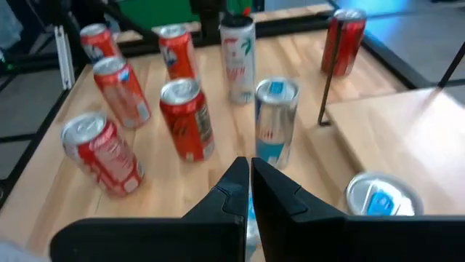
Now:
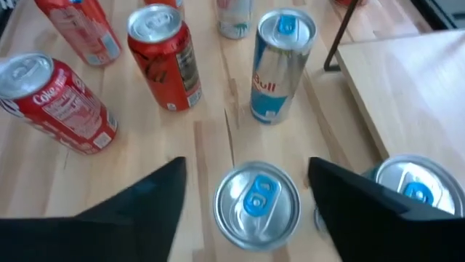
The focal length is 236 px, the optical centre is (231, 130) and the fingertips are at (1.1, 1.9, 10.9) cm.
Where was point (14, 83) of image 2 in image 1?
[78, 133]
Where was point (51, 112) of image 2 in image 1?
[99, 156]
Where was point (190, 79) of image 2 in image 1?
[206, 133]
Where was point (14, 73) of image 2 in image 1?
[78, 126]
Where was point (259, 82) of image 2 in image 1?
[259, 133]
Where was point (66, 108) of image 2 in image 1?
[109, 154]
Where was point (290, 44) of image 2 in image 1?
[279, 101]
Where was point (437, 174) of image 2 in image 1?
[398, 186]
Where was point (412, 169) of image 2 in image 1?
[377, 183]
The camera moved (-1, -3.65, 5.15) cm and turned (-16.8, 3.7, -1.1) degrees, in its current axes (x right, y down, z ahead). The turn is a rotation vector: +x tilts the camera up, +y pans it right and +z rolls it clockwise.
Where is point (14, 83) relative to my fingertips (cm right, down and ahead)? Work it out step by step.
Match in image 1: (78, 133)
Lens distortion: small
Without the rotation = (78, 133) rotated by (16.8, -3.7, 1.1) degrees = (49, 57)
Parallax in x = 49 - 14 = 35 px
Pixels from centre = 49 - 231 = -182 px
Depth = (focal length * move right - pixels from centre * move ahead) / parallax = (236 * (-1) - (-182) * 5.15) / 35 = (-236 - (-937.3)) / 35 = 701.3 / 35 = 20.0 cm
Right of the camera: about -18.6 cm
Down from the camera: about -4.0 cm
From the fingertips = (right, down, depth) - fingertips = (-18.6, -4.0, 20.0) - (1.1, 1.9, 10.9) = (-19.7, -5.9, 9.1) cm
Between the fingers? no
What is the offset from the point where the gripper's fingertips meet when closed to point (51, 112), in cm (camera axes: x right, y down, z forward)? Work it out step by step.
Match in image 1: (99, 156)
Lens distortion: small
Without the rotation = (99, 156) rotated by (16.8, -3.7, 1.1) degrees = (76, 83)
Parallax in y = 83 - 112 = -29 px
Pixels from centre = 83 - 130 = -47 px
Depth = (focal length * move down - pixels from centre * move ahead) / parallax = (236 * (-3.65) - (-47) * 5.15) / (-29) = (-861.4 - (-242.05)) / (-29) = -619.35 / (-29) = 21.4 cm
Right of the camera: about -16.6 cm
Down from the camera: about -1.6 cm
From the fingertips = (right, down, depth) - fingertips = (-16.6, -1.6, 21.4) - (1.1, 1.9, 10.9) = (-17.7, -3.5, 10.5) cm
Between the fingers? no
